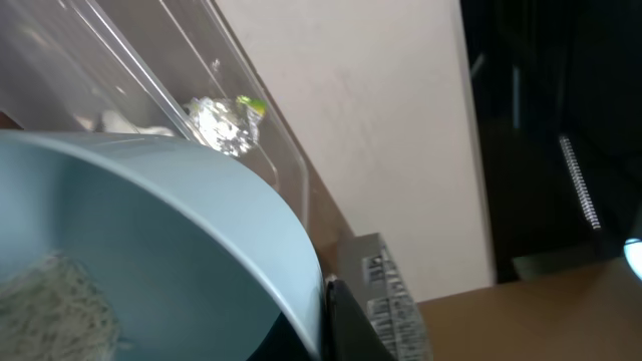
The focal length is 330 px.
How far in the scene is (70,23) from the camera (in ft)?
0.796

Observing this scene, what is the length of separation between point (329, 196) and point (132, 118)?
1.904ft

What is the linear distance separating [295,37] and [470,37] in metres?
0.314

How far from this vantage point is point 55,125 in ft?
0.680

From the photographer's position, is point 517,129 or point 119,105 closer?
point 119,105

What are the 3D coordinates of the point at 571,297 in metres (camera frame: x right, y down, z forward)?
(0.822, 0.386, 1.069)

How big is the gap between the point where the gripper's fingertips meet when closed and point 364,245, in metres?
0.626

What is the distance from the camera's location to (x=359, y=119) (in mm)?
676

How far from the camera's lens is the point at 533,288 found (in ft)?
3.728

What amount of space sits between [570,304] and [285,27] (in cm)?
120.9

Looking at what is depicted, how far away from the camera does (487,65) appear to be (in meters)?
0.619

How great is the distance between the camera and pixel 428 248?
3.291 ft

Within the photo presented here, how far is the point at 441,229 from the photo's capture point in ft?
3.094

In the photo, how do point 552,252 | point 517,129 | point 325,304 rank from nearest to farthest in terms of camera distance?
point 325,304 → point 517,129 → point 552,252

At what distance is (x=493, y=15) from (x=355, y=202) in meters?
0.495

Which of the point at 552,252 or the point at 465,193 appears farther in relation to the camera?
the point at 552,252

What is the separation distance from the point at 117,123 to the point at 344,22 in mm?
418

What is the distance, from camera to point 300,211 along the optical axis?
321 millimetres

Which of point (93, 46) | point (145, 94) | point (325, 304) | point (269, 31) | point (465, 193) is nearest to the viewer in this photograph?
point (325, 304)

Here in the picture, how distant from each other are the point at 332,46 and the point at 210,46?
341 mm

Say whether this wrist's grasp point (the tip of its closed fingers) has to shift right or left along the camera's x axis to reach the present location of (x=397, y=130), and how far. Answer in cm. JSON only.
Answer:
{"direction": "right", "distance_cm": 16.0}

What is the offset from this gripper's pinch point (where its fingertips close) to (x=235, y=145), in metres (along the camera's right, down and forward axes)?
(-0.082, -0.067, 0.211)

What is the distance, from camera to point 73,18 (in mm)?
245

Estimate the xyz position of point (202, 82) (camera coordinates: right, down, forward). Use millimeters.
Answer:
(-109, -88, 292)

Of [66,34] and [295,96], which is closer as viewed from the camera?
[66,34]

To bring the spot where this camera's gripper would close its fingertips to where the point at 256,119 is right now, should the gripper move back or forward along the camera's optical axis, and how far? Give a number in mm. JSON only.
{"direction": "forward", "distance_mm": 210}

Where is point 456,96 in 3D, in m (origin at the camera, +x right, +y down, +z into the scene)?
(0.268, -0.169, 0.652)
